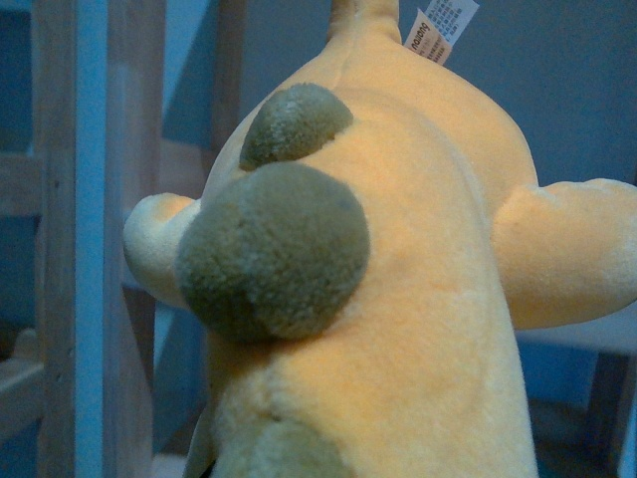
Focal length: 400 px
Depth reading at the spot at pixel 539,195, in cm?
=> 12.1 cm
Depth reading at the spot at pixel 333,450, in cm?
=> 6.5 cm
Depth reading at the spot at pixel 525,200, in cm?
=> 11.8 cm
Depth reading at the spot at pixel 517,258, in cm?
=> 11.3 cm
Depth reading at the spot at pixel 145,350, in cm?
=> 41.0 cm
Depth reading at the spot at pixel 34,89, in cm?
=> 56.9 cm
